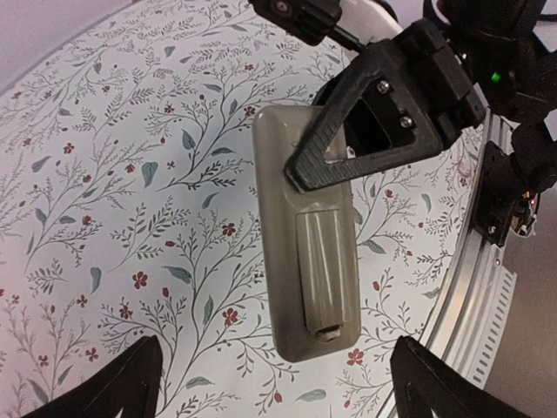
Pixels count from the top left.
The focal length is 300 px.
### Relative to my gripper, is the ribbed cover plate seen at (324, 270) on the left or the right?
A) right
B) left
A)

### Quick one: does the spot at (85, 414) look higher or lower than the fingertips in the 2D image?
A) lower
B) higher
A)

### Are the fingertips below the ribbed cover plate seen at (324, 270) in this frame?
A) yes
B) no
A)

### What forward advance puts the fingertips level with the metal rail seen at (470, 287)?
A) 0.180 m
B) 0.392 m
A)

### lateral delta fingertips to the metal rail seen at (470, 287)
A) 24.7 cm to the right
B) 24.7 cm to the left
A)

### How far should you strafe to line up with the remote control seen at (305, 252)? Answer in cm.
1.3 cm to the right.

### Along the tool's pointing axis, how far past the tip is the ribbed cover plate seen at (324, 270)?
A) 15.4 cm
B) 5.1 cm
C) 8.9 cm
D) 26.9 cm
B)

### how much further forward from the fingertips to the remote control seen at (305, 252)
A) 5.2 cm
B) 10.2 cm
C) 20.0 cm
A)

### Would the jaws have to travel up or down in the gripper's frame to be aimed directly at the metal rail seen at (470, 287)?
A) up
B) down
B)

